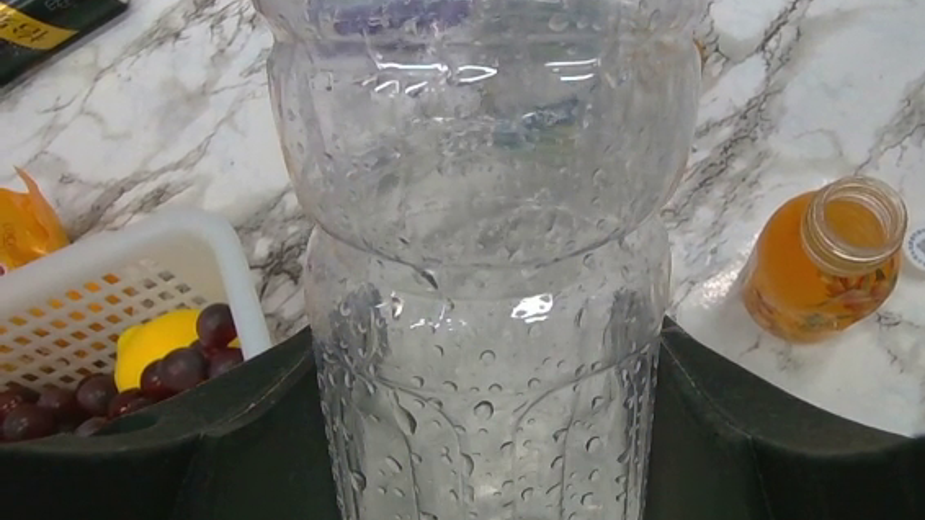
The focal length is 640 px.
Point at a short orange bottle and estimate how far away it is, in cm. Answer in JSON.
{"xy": [822, 267], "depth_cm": 27.8}
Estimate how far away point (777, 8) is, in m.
0.443
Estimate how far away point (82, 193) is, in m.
0.463
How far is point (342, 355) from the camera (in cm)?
9.9
